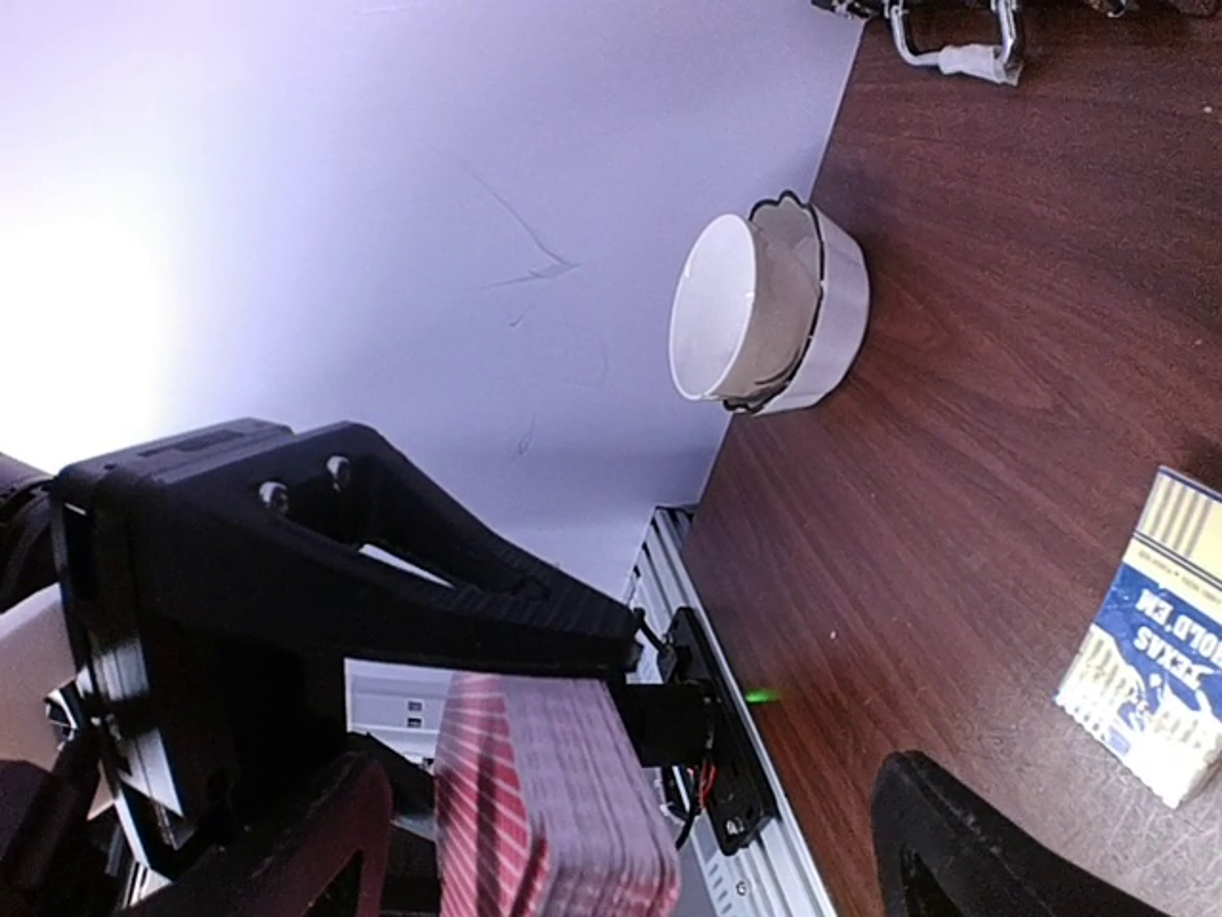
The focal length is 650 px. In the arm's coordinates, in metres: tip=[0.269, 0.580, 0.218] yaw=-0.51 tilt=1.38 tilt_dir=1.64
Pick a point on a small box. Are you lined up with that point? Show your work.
Small box: pixel (1142, 679)
Where the gripper would land, going straight down: (631, 801)
Gap right in the image: about -0.004 m
Gap up in the image: about 0.015 m
Image right, in the arm's axes = (cos(yaw), sin(yaw)) = (cos(-0.51), sin(-0.51)) = (0.873, -0.488)
Image up, in the arm's axes = (-sin(yaw), cos(yaw)) = (0.488, 0.873)
Move = gap right * image right + gap up * image up = -0.004 * (0.873, -0.488) + 0.015 * (0.488, 0.873) = (0.004, 0.015) m
New position = tip + move = (0.269, 0.580) + (0.004, 0.015) = (0.273, 0.595) m
Length of the move = sqrt(0.004^2 + 0.015^2) = 0.016 m
Lined up (within 0.02 m)? 0.016 < 0.02, so yes
